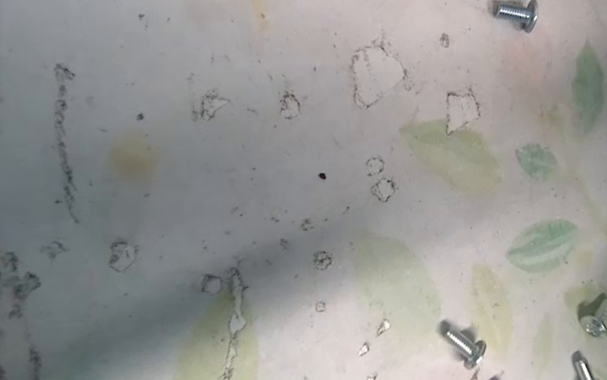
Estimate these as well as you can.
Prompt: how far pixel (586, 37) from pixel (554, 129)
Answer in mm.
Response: 42

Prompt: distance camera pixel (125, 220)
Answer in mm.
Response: 170

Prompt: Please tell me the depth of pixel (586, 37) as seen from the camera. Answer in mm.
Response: 197

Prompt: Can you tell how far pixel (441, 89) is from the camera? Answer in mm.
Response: 186

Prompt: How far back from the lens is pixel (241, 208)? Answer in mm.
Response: 175

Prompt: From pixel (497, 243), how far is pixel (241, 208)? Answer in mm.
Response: 96

